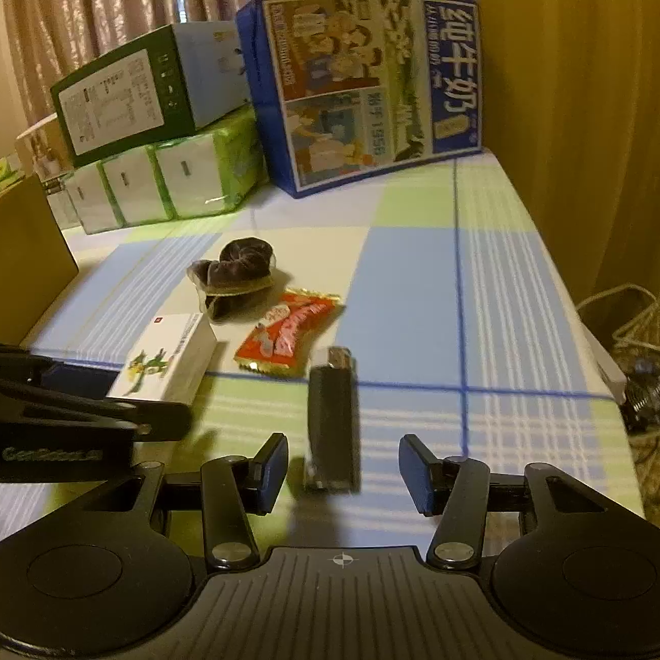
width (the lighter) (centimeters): 2.3
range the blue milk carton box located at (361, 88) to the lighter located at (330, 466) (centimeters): 37.8
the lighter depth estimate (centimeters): 16.8
